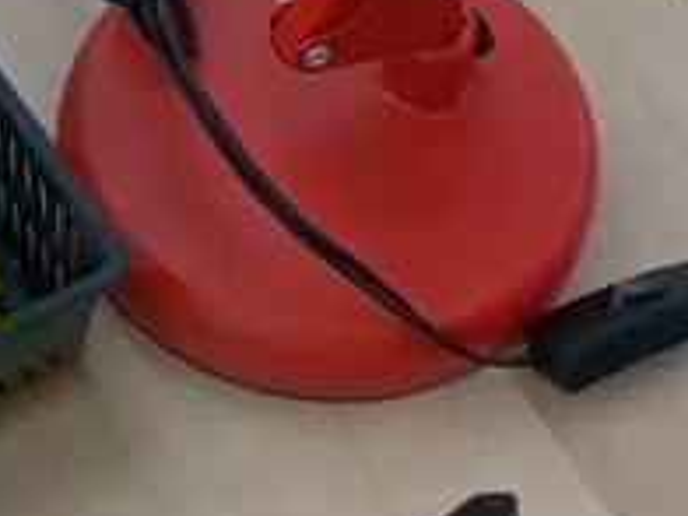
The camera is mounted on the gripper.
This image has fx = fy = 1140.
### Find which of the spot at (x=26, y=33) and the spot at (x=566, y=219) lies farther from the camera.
spot at (x=26, y=33)

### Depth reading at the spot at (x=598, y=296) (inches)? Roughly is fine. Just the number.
12

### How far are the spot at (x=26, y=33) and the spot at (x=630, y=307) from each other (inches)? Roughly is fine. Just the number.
8

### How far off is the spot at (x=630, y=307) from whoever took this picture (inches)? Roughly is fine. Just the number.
12

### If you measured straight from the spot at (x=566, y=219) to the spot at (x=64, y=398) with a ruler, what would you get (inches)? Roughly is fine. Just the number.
5

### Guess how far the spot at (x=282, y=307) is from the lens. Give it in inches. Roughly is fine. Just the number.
12

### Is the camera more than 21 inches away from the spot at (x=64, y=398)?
No.

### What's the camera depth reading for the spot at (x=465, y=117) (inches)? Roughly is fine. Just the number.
13

